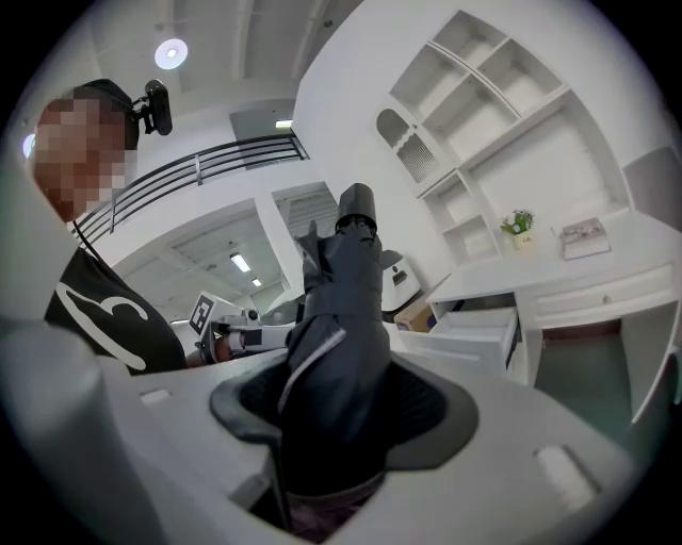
In this image, the depth of the point at column 269, row 163 is roughly 210 cm.
When the point at column 211, row 353 and the point at column 366, row 351 are compared by distance to the camera, the closer is the point at column 366, row 351.
A string stretched from the point at column 268, row 159 to the point at column 366, row 351 would measure 293 cm.
